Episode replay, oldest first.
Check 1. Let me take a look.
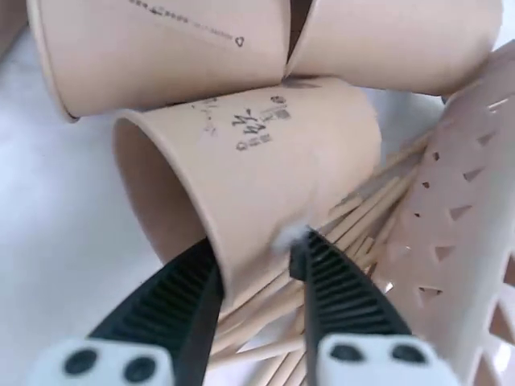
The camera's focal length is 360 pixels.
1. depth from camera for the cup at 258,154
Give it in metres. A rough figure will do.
0.11 m
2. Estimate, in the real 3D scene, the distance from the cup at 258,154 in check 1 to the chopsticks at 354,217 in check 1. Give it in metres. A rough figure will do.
0.09 m
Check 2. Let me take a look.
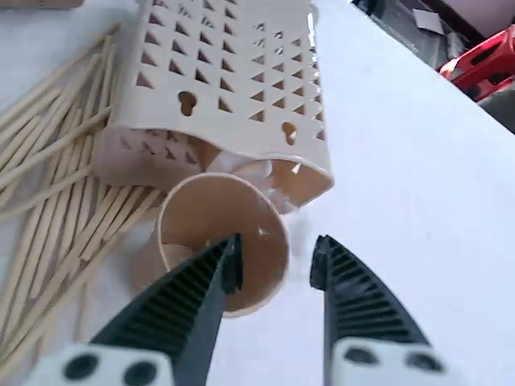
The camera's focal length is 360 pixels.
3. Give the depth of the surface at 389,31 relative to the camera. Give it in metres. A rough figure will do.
1.66 m
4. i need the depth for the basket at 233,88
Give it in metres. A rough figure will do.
0.21 m
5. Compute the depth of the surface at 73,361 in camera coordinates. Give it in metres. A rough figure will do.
0.07 m
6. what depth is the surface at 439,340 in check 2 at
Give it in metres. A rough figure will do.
0.32 m
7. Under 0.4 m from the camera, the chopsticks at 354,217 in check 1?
yes
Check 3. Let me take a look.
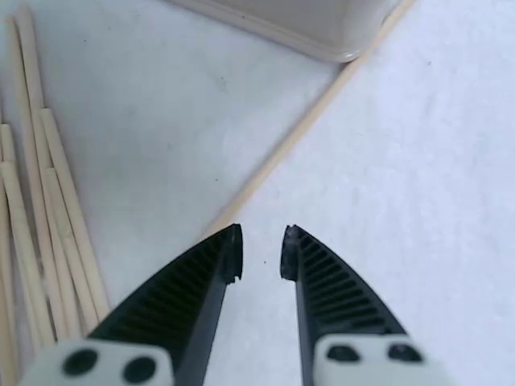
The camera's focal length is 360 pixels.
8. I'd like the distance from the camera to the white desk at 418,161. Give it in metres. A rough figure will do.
0.17 m
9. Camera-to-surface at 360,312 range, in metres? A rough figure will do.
0.09 m
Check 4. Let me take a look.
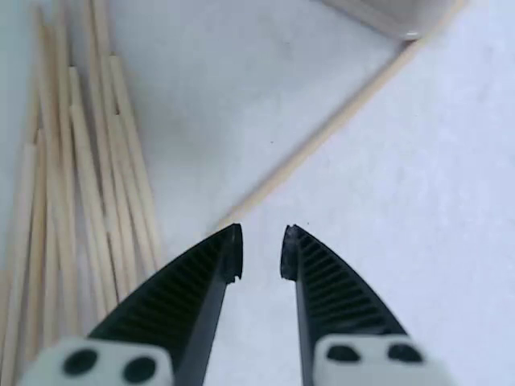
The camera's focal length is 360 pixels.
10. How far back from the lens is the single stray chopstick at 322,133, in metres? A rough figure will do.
0.18 m
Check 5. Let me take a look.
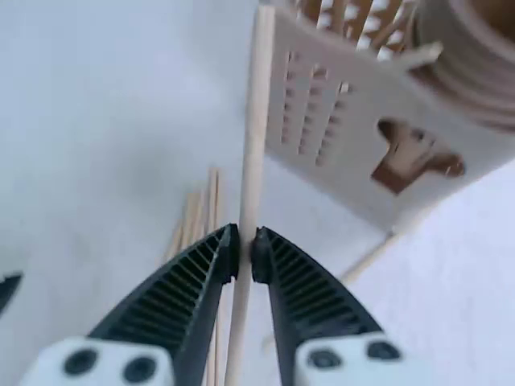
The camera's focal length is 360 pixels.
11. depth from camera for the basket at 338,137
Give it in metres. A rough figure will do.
0.21 m
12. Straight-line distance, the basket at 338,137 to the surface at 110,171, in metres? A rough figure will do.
0.20 m
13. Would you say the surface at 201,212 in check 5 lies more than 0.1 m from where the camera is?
yes
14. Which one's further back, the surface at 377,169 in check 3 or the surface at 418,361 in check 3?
the surface at 377,169 in check 3
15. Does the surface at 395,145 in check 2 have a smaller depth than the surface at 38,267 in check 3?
no
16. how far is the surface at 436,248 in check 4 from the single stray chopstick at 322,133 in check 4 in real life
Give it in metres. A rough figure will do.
0.08 m
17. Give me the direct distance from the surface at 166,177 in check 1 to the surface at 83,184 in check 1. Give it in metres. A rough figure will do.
0.05 m
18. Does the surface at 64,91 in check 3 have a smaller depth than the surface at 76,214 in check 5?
yes
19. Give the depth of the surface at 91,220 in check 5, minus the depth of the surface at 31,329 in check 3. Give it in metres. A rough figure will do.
0.14 m
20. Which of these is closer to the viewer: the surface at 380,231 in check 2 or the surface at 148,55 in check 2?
the surface at 148,55 in check 2
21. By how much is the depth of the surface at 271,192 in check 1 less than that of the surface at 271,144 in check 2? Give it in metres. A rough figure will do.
0.09 m
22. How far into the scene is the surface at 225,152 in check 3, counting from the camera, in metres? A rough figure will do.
0.17 m
